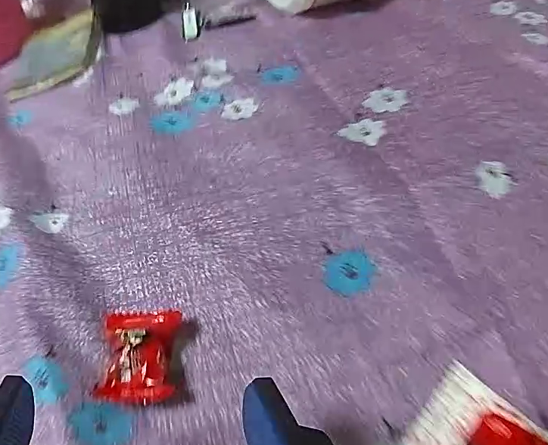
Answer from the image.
(1) Can you tell how far the spot at (201, 14) is from the camera? Measure in cm. A rough figure will do. Digits only.
Solution: 37
(2) Can you tell how far the small red candy at (141, 357) is from the camera? Measure in cm. A rough figure will do. Digits only.
Solution: 17
(3) Can you tell how far the spot at (294, 101) is from the camera? Measure in cm. A rough figure will do. Digits only.
Solution: 27
(4) Can you tell how far the spot at (466, 275) is from the camera? Measure in cm. A rough figure will do. Digits only.
Solution: 19
